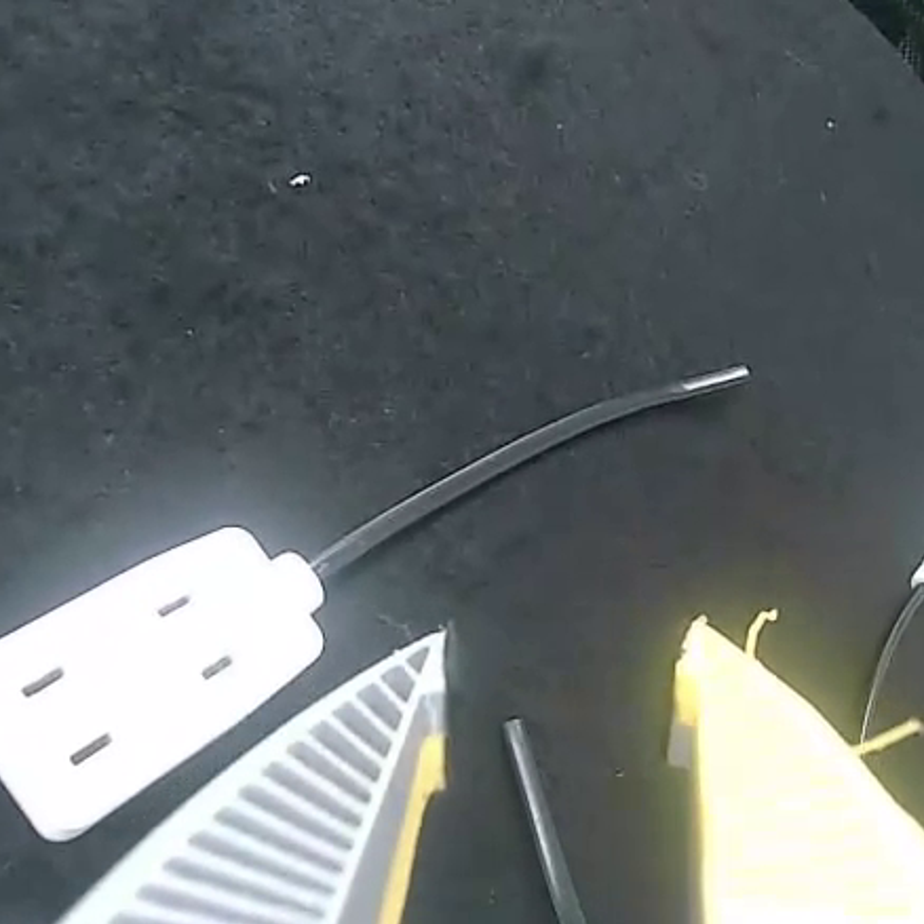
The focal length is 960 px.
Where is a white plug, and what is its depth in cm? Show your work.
Position in the image: (102, 695)
Endpoints: (95, 588), (204, 743)
Size in the image = √((204 − 95)² + (743 − 588)²) = 189 px
Actual size ≈ 2.8 cm
Depth = focal length × actual size / size in the image = 960 × 2.8 / 189 = 14.2 cm
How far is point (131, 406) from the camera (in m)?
0.167
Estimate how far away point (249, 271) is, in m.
0.184
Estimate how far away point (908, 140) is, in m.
0.311
